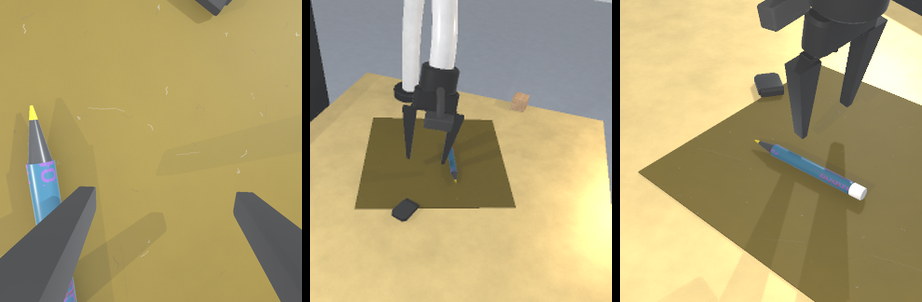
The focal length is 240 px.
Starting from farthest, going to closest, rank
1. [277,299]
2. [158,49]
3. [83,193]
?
[277,299], [158,49], [83,193]

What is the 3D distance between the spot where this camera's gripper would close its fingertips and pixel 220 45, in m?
0.087

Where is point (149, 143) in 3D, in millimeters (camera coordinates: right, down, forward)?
(0, -4, 132)

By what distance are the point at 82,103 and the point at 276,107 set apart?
107 mm

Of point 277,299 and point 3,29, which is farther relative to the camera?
point 277,299

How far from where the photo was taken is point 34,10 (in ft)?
0.386

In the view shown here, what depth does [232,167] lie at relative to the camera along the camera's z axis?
0.140m

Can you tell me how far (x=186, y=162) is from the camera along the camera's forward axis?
0.136 m

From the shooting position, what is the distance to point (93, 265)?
5.33 inches

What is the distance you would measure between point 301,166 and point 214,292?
0.299 feet

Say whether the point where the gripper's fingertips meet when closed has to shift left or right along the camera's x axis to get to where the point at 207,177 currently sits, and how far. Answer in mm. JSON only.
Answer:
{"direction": "right", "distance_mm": 25}

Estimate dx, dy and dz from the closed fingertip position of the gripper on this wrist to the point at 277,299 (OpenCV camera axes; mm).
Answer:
(73, 70, 42)

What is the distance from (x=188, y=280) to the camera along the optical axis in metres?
0.144

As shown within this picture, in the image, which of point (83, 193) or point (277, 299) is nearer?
point (83, 193)

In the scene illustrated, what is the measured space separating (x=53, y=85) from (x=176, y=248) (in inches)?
4.34

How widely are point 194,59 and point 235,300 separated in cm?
14.3

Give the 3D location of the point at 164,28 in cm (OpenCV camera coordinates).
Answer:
(0.7, -6.3, 12.6)

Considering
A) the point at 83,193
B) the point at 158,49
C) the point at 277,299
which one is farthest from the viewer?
the point at 277,299

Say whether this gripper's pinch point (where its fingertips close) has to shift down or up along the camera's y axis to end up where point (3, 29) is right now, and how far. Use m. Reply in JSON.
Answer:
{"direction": "up", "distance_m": 0.080}

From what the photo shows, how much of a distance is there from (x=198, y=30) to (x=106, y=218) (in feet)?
0.365

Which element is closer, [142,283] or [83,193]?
[83,193]

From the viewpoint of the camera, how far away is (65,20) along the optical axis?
120mm

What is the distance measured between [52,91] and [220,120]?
0.090 m

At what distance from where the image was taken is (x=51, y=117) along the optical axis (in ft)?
0.406

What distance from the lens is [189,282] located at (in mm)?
144

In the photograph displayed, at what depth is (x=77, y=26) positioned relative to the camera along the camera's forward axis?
0.396ft

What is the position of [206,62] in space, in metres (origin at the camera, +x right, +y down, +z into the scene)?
(0.030, -0.047, 0.131)
